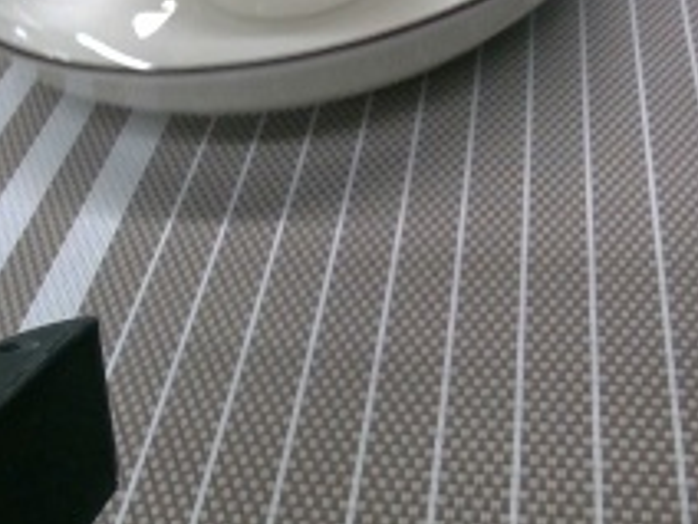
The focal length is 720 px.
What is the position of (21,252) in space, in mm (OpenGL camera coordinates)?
(-72, 2, -164)

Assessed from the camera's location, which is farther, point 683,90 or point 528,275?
point 683,90

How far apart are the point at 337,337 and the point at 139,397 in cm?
3.8

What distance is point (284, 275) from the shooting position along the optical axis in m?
0.146

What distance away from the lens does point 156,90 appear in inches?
5.83

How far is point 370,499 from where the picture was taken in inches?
4.45

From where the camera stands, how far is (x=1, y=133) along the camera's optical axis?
0.195 m

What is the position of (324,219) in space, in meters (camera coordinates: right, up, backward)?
(-0.005, 0.009, -0.154)

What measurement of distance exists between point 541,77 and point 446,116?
2.6cm

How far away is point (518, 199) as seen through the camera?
0.148m

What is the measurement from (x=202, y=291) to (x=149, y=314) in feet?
0.037

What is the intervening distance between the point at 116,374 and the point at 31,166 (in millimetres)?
72

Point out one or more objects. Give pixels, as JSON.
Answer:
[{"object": "plate", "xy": [199, 57]}]

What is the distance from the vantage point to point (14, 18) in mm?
194

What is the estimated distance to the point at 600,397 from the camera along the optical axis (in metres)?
0.117

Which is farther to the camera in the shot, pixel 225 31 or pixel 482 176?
pixel 225 31

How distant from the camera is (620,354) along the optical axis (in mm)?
121
